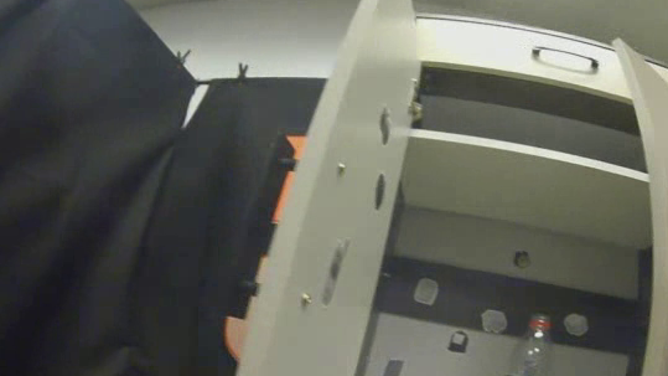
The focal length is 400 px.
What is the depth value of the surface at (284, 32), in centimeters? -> ~209.4 cm.
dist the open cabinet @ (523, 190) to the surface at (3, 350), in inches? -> ~38.4 in.
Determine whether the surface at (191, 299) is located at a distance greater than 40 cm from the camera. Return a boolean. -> True
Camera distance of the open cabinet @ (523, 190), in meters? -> ~0.572 m.
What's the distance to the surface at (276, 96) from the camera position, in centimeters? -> ~126.6 cm.
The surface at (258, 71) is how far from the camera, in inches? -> ~56.5 in.
